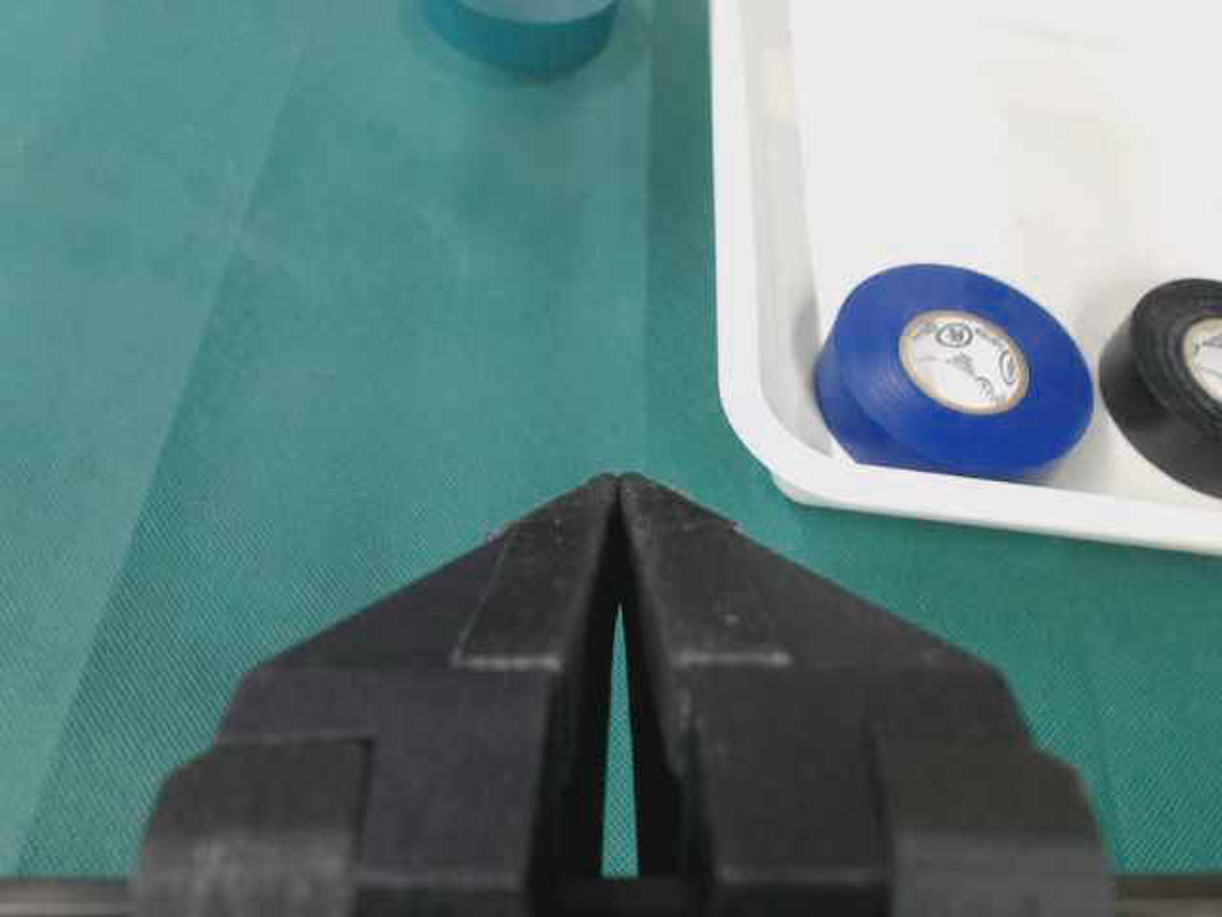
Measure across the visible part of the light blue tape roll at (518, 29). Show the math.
Actual size ≈ 5.8 cm
Opposite edges: (443, 38), (608, 38)
Size in pixels = 608 - 443 = 165 px
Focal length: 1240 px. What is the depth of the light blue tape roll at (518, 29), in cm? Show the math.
Distance from the camera = focal length * actual size / size in pixels = 1240 * 5.8 / 165 = 43.6 cm
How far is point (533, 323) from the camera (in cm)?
36.1
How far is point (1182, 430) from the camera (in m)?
0.36
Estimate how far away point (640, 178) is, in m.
0.41
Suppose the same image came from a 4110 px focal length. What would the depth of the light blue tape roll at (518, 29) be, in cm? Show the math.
Distance from the camera = focal length * actual size / size in pixels = 4110 * 5.8 / 165 = 144.5 cm
